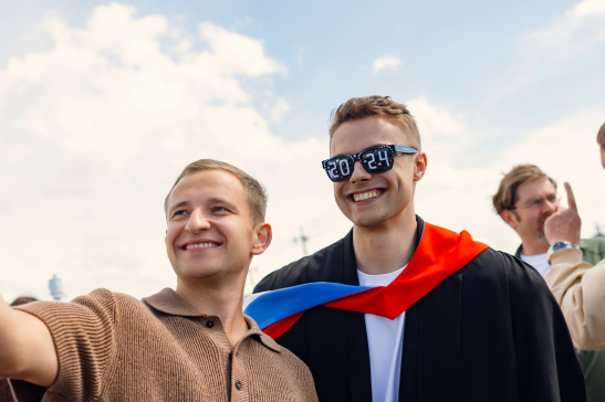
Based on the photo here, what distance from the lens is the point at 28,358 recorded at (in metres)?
1.18

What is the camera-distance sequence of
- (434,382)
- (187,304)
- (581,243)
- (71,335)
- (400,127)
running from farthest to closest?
(581,243), (400,127), (434,382), (187,304), (71,335)

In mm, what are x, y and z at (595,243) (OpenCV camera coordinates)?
(2160, 324, 4232)

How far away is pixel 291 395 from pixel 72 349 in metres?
0.91

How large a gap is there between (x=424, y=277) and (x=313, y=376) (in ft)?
2.36

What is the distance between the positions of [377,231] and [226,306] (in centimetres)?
107

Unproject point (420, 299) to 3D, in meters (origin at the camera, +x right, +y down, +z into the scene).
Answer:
(0.57, 0.48, 2.67)

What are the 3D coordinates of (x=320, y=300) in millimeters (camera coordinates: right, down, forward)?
(88, 510, 2767)

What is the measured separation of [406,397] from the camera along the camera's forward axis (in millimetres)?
2465

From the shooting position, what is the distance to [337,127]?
2956 mm

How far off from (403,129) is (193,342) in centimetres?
167

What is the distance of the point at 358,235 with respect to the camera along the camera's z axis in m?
2.98

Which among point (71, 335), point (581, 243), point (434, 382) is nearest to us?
point (71, 335)

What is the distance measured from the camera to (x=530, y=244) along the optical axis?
4.65 meters

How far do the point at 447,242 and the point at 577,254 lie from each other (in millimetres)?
930

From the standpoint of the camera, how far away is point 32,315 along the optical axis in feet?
4.21

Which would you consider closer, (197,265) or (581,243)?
(197,265)

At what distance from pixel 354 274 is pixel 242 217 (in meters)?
0.92

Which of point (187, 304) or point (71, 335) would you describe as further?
point (187, 304)

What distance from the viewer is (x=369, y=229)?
112 inches

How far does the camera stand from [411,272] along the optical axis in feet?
9.02

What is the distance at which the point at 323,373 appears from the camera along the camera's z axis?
2557mm
